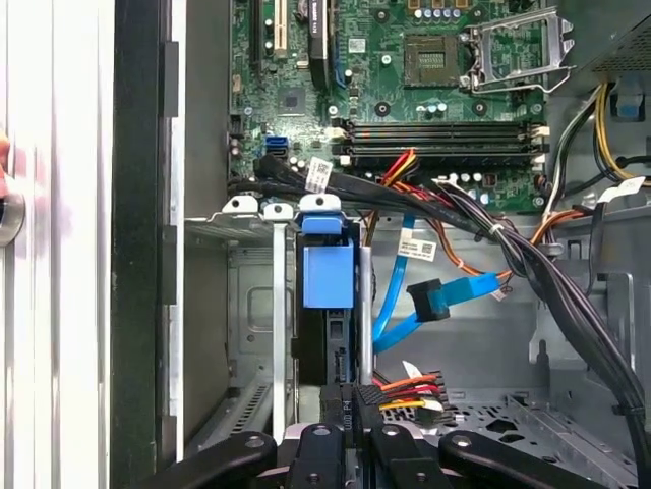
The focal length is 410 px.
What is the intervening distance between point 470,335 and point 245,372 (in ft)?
0.599

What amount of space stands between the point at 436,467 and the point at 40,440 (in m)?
0.375

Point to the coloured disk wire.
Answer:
(413, 389)

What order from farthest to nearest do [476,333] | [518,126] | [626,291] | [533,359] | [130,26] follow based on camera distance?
[476,333], [518,126], [533,359], [626,291], [130,26]

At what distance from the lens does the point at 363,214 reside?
263mm

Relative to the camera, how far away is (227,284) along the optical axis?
0.326m

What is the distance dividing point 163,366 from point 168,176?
2.99 inches

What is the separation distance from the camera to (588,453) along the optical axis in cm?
22.3

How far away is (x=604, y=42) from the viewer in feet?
0.827

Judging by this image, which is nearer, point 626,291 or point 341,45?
point 626,291

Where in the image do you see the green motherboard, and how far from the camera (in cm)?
[407,103], 31.4 cm

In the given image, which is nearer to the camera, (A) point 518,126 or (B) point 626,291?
(B) point 626,291

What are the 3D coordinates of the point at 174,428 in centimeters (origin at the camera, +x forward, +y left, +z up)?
(16.2, 6.0, -7.3)

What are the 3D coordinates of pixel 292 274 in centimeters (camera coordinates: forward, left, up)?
(17.9, 1.4, -1.1)

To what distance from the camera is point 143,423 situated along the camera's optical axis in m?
0.155

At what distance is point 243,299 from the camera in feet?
1.070

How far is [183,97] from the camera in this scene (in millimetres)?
166

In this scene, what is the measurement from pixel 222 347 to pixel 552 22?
337 mm

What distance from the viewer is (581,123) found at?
29.9 cm

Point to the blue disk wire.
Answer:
(448, 297)
